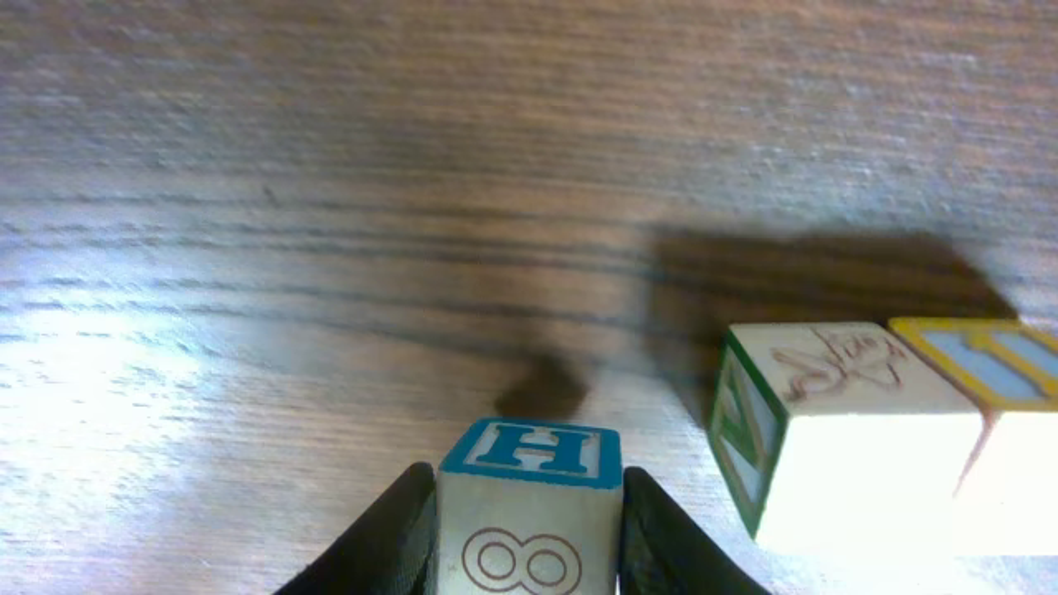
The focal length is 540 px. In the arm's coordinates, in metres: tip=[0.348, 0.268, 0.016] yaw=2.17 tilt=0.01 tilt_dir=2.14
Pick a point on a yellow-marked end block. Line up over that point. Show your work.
Yellow-marked end block: at (994, 356)
Spot straight below the gripper: (523, 492)
Error right in the picture ~ 0.083 m
Error up in the picture ~ 0.022 m
Picture right, in the arm's axes = (cos(yaw), sin(yaw)) = (cos(2.17), sin(2.17)) = (-0.564, 0.826)
Picture up, in the arm's axes = (-sin(yaw), cos(yaw)) = (-0.826, -0.564)
Move = error right * picture right + error up * picture up = 0.083 * (-0.564, 0.826) + 0.022 * (-0.826, -0.564) = (-0.065, 0.056) m
Target = tip + move = (0.348, 0.268) + (-0.065, 0.056) = (0.283, 0.324) m
Length of the move = sqrt((-0.065)**2 + 0.056**2) = 0.086 m
Lined up to begin with (within 0.02 m)? 0.086 >= 0.02, so no
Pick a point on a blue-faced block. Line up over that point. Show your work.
Blue-faced block: at (531, 495)
Spot straight below the gripper: (523, 492)
Error right in the picture ~ 0.001 m
Error up in the picture ~ 0.009 m
Picture right, in the arm's axes = (cos(yaw), sin(yaw)) = (cos(2.17), sin(2.17)) = (-0.564, 0.826)
Picture up, in the arm's axes = (-sin(yaw), cos(yaw)) = (-0.826, -0.564)
Move = error right * picture right + error up * picture up = 0.001 * (-0.564, 0.826) + 0.009 * (-0.826, -0.564) = (-0.008, -0.004) m
Target = tip + move = (0.348, 0.268) + (-0.008, -0.004) = (0.340, 0.264) m
Length of the move = sqrt((-0.008)**2 + (-0.004)**2) = 0.009 m
Lined up to begin with (within 0.02 m)? 0.009 < 0.02, so yes
